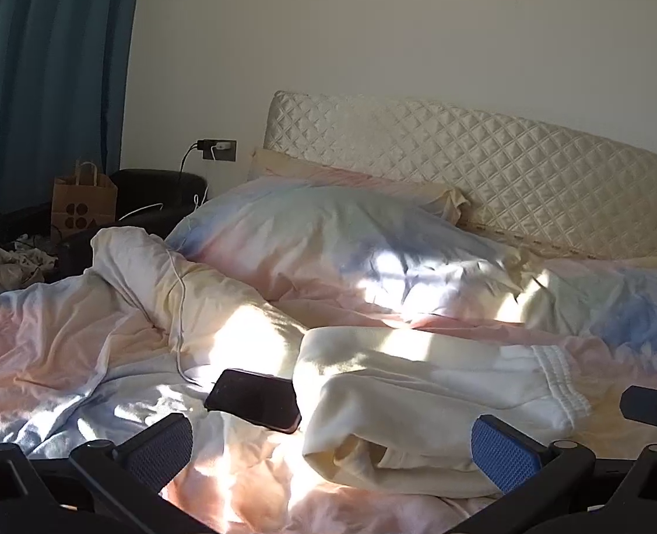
The estimated depth of pixel <542, 179> from the camera is 3.8 ft.
Pixel <323, 45> is more remote from the camera than pixel <118, 351> by 2.5 ft.
Pixel <286, 414> is at a depth of 1.8 ft.
A straight line from pixel <360, 74> to pixel <286, 414> would be 3.8 ft long.
The camera is separated from pixel <16, 37> by 4.2 ft.
Seen from the camera, pixel <2, 208> lies at a depth of 4.8 ft.
Looking through the camera, pixel <360, 74> is about 4.4 ft away.
Taking depth into account, pixel <2, 208> and pixel <16, 37> are 2.5 ft apart.
